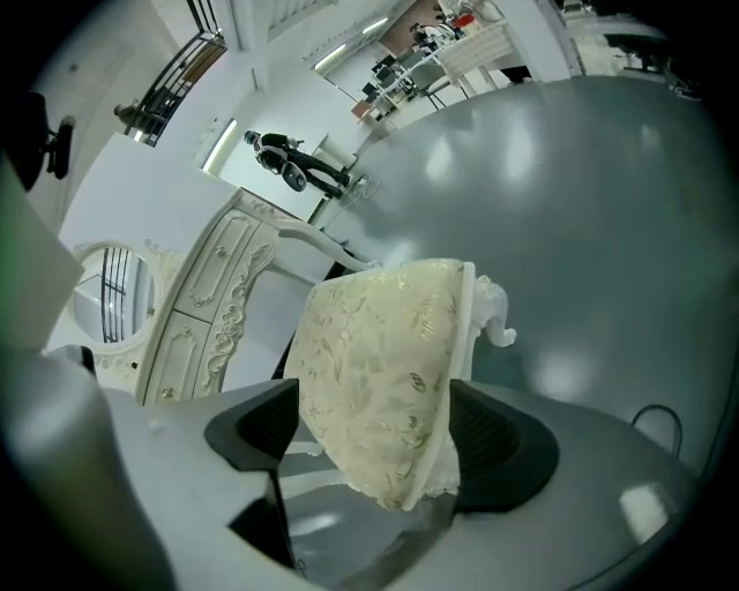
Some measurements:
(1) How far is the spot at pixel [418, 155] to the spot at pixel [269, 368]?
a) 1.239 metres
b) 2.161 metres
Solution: b
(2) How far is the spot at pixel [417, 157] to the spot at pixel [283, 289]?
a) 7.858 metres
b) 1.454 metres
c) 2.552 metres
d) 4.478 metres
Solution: b
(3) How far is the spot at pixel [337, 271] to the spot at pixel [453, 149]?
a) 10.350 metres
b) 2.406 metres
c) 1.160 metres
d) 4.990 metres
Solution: c
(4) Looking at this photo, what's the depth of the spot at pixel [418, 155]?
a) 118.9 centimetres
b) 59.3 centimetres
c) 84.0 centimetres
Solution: a
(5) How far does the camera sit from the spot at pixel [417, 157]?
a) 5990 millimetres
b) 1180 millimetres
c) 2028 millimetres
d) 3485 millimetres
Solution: b
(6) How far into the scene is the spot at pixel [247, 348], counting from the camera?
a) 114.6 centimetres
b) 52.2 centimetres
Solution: a
